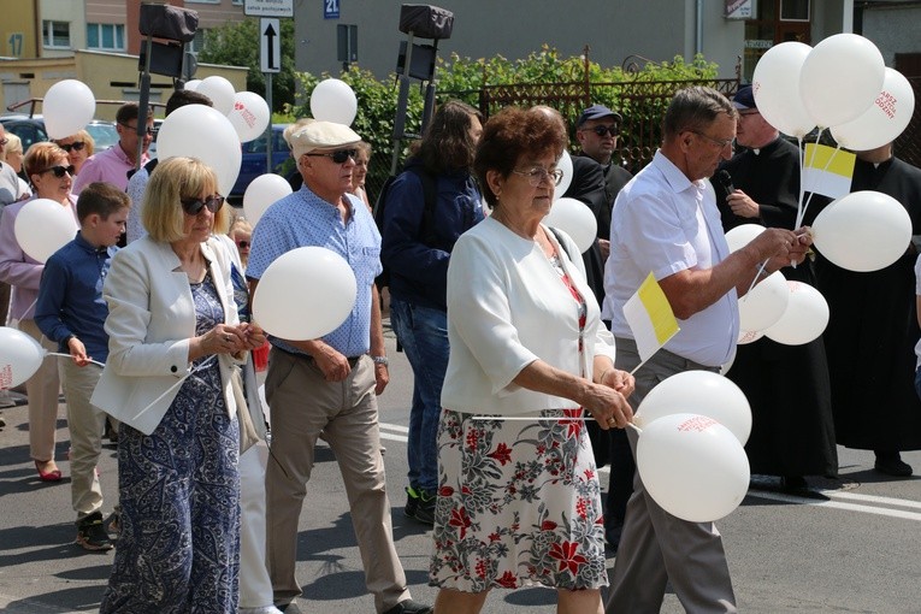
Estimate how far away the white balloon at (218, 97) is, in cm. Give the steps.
Edges: (201, 79), (231, 111)
True size ≈ 33.2 cm
Apparent size = sqrt((231 - 201)^2 + (111 - 79)^2) = 44 px
Focal length ≈ 2100 px
Depth = focal length * true size / apparent size = 2100 * 33.2 / 44 = 1584.5 cm
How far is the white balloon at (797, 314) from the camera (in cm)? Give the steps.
Edges: (813, 287), (786, 345)
True size ≈ 28.3 cm
Apparent size = sqrt((813 - 786)^2 + (345 - 287)^2) = 64 px
Depth = focal length * true size / apparent size = 2100 * 28.3 / 64 = 928.6 cm
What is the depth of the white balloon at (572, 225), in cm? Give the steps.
Edges: (553, 204), (596, 239)
True size ≈ 28.5 cm
Apparent size = sqrt((596 - 553)^2 + (239 - 204)^2) = 55 px
Depth = focal length * true size / apparent size = 2100 * 28.5 / 55 = 1088.2 cm
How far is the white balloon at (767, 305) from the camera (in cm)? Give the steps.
Edges: (739, 329), (788, 286)
True size ≈ 25.5 cm
Apparent size = sqrt((788 - 739)^2 + (329 - 286)^2) = 65 px
Depth = focal length * true size / apparent size = 2100 * 25.5 / 65 = 823.8 cm
